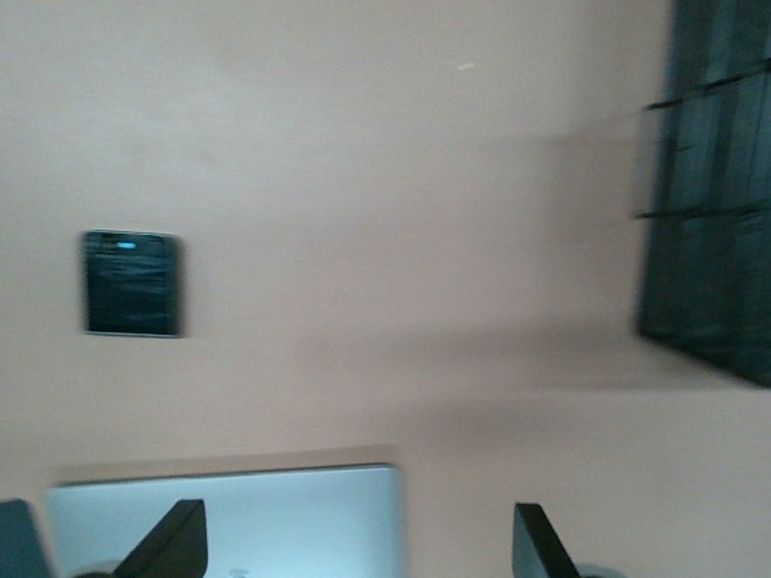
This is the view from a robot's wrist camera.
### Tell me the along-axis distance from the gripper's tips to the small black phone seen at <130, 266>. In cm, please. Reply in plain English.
The axial distance from the jaws to the small black phone seen at <130, 266> is 26.7 cm.

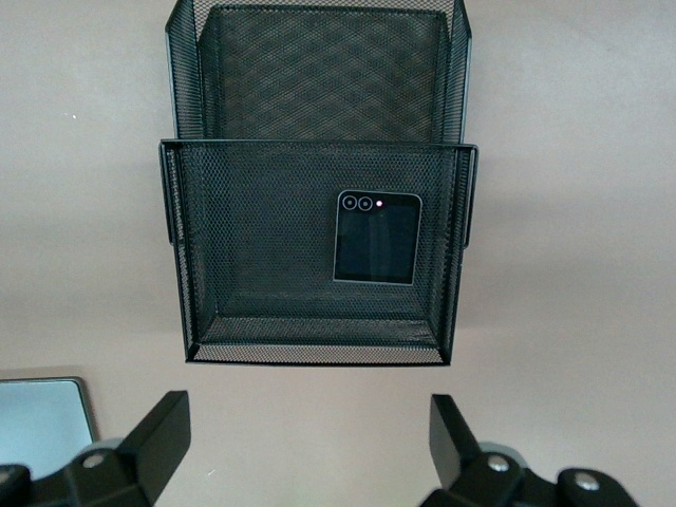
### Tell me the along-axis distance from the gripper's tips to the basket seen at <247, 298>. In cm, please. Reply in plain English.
The axial distance from the jaws to the basket seen at <247, 298> is 33.9 cm.

